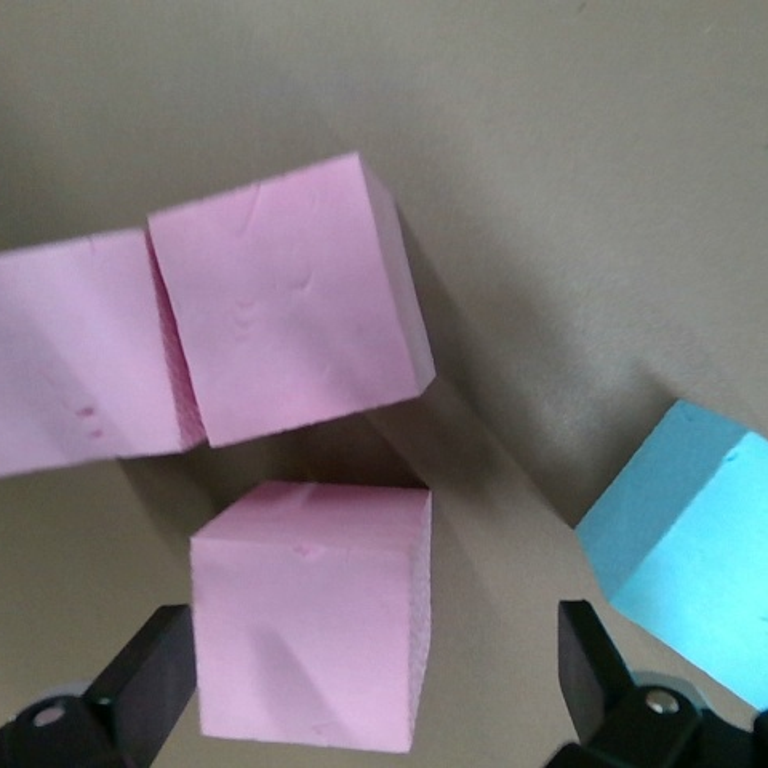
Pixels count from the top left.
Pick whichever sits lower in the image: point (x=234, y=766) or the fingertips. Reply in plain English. Point (x=234, y=766) is lower in the image.
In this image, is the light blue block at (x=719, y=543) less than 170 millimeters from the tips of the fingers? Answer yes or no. Yes
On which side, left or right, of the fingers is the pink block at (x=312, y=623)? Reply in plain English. Confirmed: left.
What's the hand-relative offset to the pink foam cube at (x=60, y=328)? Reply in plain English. 86 millimeters to the left, 75 millimeters up and 11 millimeters forward, relative to the hand.
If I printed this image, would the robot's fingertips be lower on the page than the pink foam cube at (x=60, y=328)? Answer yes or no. Yes.
